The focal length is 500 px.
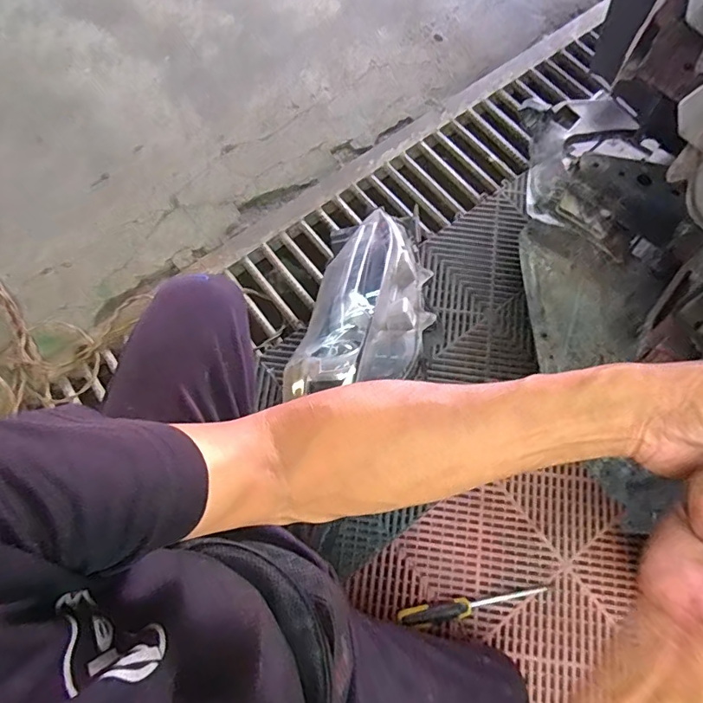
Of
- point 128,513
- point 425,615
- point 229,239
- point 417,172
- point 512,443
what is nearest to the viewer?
point 128,513

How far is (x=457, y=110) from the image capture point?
3.529ft

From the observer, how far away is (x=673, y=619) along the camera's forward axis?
0.237 meters

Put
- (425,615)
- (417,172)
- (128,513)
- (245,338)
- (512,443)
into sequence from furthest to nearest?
1. (417,172)
2. (425,615)
3. (245,338)
4. (512,443)
5. (128,513)

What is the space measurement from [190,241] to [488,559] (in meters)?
0.788

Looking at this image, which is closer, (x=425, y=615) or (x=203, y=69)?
(x=425, y=615)

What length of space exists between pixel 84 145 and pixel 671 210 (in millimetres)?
1069

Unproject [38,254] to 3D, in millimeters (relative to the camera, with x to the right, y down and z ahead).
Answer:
(-598, -186, 947)

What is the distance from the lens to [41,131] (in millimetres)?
1031

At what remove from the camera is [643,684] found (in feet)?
0.785

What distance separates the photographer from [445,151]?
1.111 metres

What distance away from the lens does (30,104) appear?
3.365 ft

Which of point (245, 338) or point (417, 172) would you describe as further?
point (417, 172)

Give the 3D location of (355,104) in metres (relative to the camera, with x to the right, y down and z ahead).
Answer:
(0.008, -0.526, 1.055)

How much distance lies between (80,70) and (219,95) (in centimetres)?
31.7

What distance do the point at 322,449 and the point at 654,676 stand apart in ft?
0.657

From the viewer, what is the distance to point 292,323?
3.025 feet

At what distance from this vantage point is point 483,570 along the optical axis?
78.4 cm

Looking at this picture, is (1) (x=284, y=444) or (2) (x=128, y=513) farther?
(1) (x=284, y=444)

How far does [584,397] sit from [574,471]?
61.1 cm

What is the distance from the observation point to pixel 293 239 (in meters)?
1.016

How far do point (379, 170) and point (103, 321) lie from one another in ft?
2.065

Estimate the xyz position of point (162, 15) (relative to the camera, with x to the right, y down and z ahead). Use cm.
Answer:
(-41.0, -72.9, 107.5)
